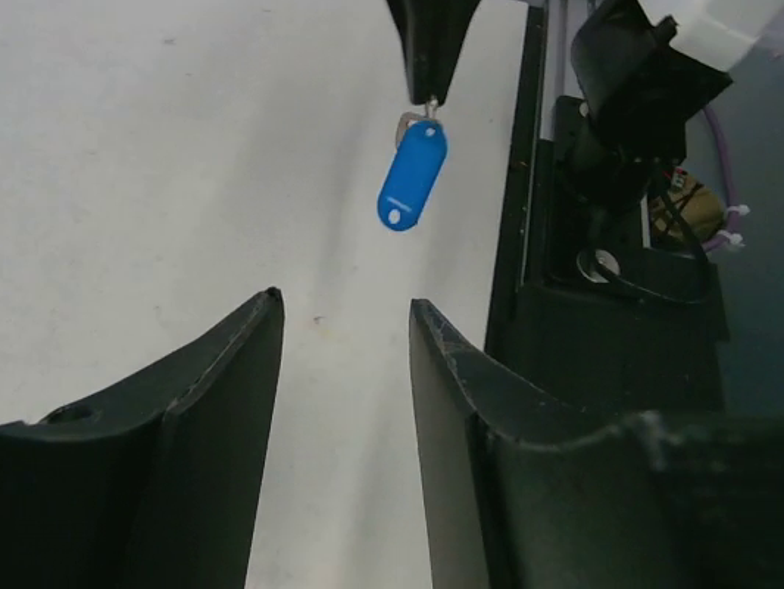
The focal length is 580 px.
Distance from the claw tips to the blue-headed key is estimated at 11.3 centimetres.
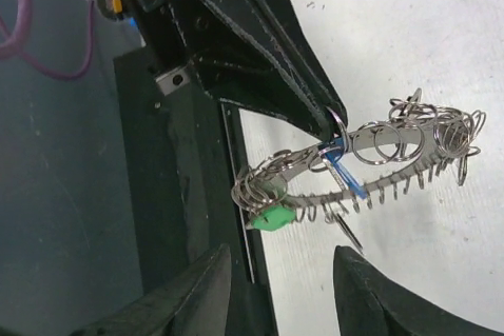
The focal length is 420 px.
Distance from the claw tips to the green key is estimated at 6.2 centimetres.
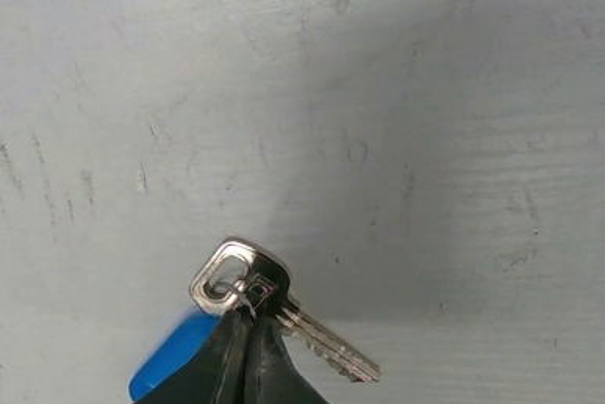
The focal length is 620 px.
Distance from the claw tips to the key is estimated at 1.4 centimetres.
